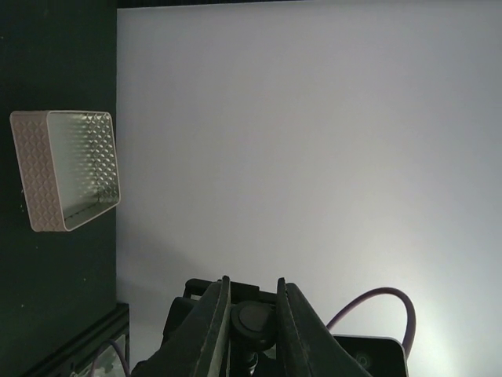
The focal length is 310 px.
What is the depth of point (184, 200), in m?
0.722
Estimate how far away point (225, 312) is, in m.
0.071
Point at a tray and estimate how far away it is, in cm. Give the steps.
Position in the image: (65, 148)
Edge pixels: (60, 111), (74, 229)
Apparent span = sqrt((74 - 60)^2 + (229 - 111)^2) = 119 px
Actual span: about 19.3 cm
Distance = focal length * actual span / apparent span = 310 * 19.3 / 119 = 50.3 cm
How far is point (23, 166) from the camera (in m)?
0.410
